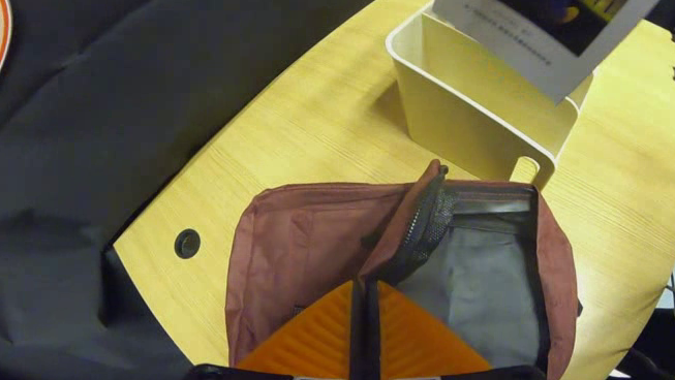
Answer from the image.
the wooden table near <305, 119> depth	54.7 centimeters
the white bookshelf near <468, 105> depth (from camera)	31.4 centimeters
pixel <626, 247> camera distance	32.6 centimeters
